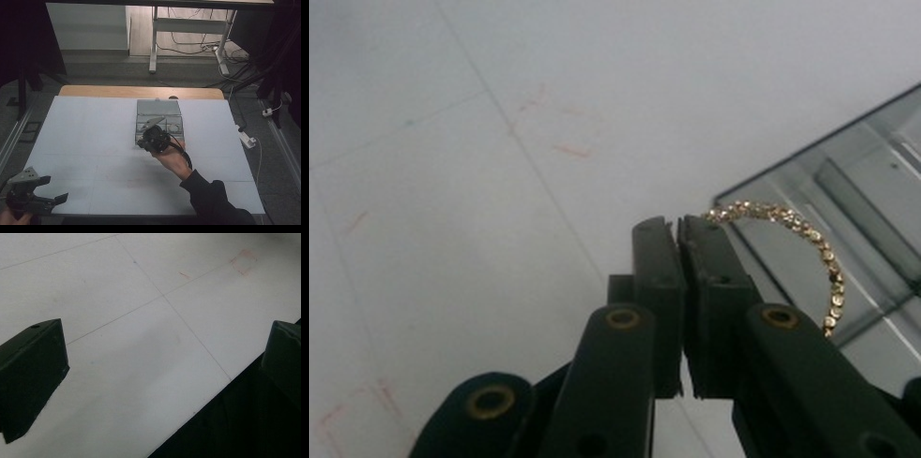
Depth of the surface at x=822, y=184 from the viewer?
A. 0.18m
B. 0.10m
A
Which has the larger distance to the camera, the surface at x=470, y=363 or the surface at x=510, y=209?
A. the surface at x=470, y=363
B. the surface at x=510, y=209
B
Depth of the surface at x=361, y=197 from the viewer?
A. 0.41m
B. 0.20m
B
Compute the depth of the surface at x=751, y=155 in camera coordinates.
A. 0.35m
B. 0.20m
C. 0.62m
B
From the camera, how far is the surface at x=637, y=176?
A. 0.19m
B. 0.13m
C. 0.29m
A
How far back from the lens is the surface at x=843, y=439?
A. 0.05m
B. 0.01m
C. 0.02m
A
Calculate the distance from the surface at x=361, y=197 to the surface at x=510, y=209.
A. 0.04m
B. 0.07m
B
